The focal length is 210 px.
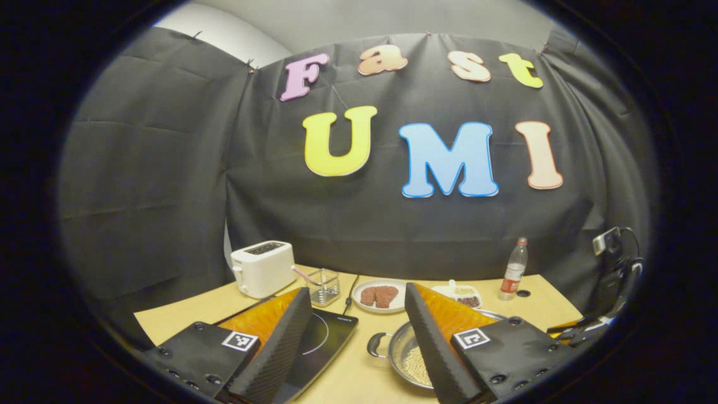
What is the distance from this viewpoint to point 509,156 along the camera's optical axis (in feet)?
2.043

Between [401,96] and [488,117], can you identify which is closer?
[488,117]

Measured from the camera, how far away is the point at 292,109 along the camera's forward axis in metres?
0.924

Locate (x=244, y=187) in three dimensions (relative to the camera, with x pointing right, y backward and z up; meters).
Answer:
(-0.632, -0.984, 0.088)

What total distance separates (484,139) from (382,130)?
1.415 ft

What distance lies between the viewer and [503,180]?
2.076 ft

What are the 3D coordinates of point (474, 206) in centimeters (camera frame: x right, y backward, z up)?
(43.6, -67.5, -2.1)

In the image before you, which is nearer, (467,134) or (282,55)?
(467,134)

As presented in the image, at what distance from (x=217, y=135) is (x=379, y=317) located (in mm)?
1280

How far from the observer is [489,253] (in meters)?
0.643

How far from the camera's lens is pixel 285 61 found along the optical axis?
0.996 m

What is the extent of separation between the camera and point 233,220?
986 millimetres

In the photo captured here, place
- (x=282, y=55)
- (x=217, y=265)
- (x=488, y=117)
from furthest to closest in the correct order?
1. (x=282, y=55)
2. (x=217, y=265)
3. (x=488, y=117)

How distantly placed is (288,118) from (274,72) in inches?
21.76

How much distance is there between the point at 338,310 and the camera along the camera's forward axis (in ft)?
1.768

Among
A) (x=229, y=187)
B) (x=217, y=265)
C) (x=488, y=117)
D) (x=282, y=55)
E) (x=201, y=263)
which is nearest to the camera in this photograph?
(x=488, y=117)

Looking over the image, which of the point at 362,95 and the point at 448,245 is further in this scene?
the point at 362,95

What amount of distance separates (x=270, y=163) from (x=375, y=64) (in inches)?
31.25

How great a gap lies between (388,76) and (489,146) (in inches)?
22.97

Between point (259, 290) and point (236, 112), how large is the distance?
3.998 feet

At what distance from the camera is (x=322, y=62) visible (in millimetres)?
890

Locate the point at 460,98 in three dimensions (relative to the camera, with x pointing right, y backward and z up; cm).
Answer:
(44.5, -68.3, 50.4)

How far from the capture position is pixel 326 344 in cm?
31.5
